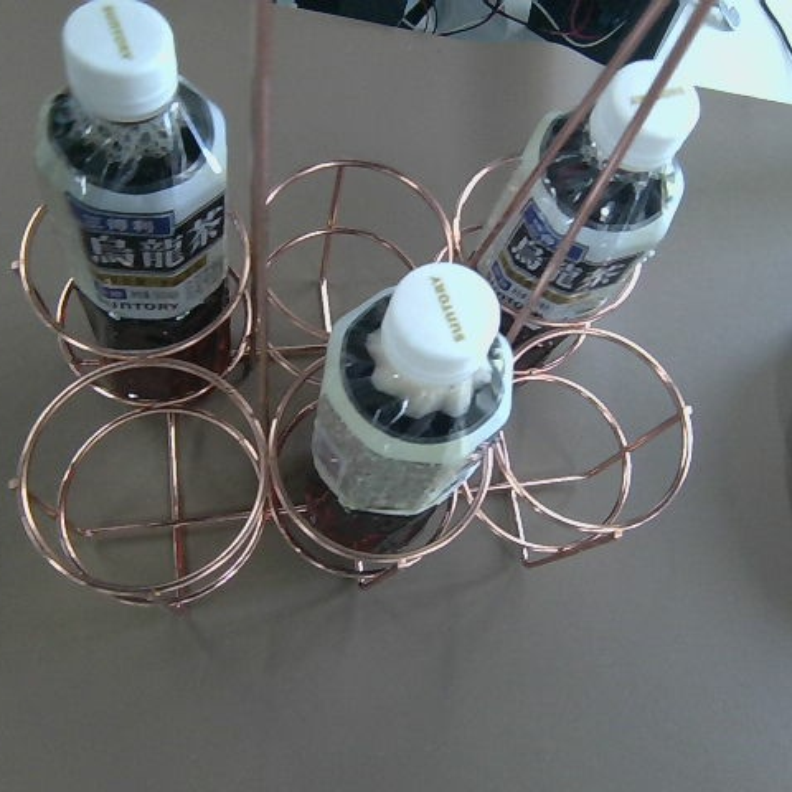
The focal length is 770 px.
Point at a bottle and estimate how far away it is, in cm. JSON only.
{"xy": [131, 141], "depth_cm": 23.1}
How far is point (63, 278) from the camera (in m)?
0.413
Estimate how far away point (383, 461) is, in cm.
23.7
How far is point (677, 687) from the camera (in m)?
0.399
